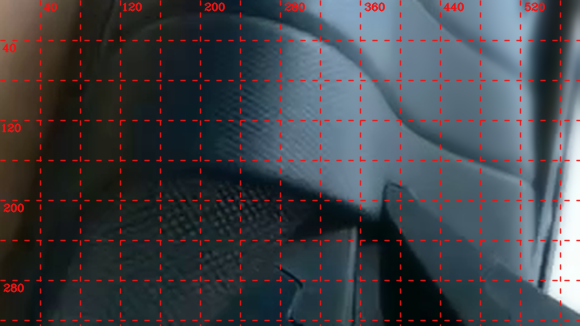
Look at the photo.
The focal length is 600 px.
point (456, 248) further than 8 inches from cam no
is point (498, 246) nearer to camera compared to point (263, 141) no
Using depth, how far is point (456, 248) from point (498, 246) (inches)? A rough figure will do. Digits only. 2
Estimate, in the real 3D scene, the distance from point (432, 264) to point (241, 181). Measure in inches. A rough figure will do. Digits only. 1
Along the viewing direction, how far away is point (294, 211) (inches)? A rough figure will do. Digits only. 4
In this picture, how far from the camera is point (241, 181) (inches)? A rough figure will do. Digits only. 3
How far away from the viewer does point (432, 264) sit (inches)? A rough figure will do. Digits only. 3
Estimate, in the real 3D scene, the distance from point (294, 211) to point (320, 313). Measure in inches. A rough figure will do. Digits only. 1
